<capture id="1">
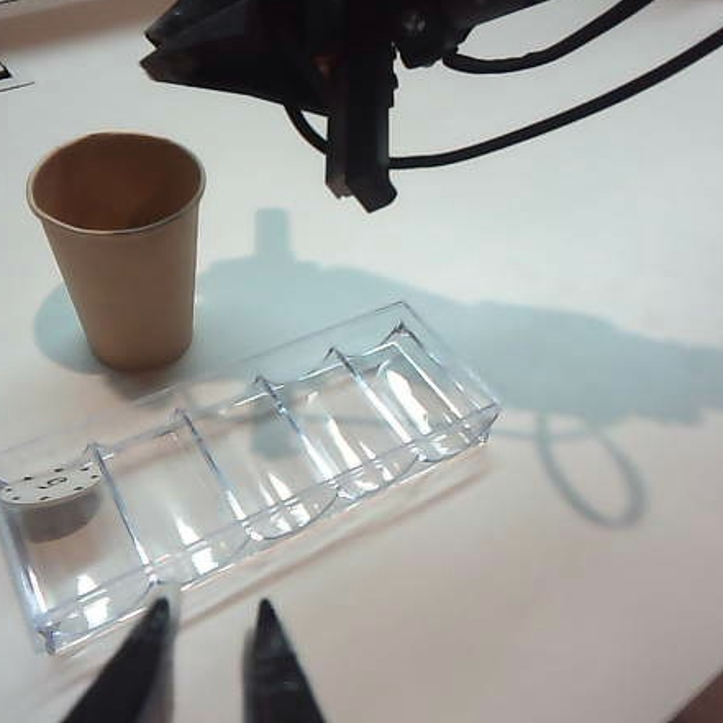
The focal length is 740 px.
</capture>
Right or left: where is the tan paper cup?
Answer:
Left
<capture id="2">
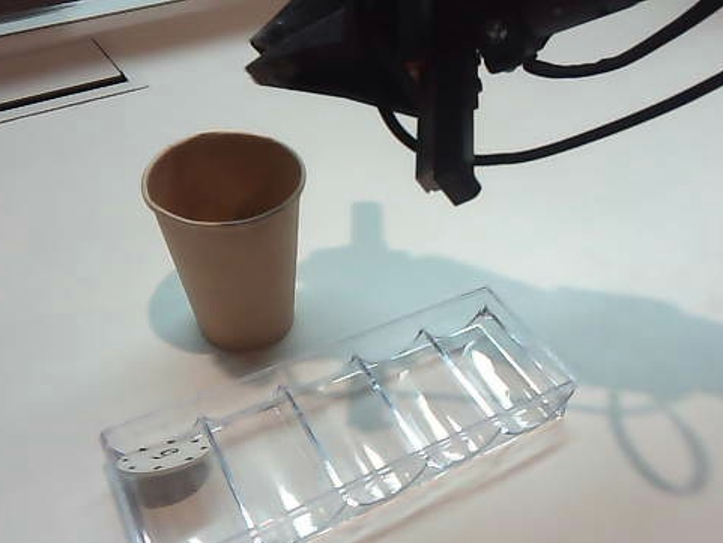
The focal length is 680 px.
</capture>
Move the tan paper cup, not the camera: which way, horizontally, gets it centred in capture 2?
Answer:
Right
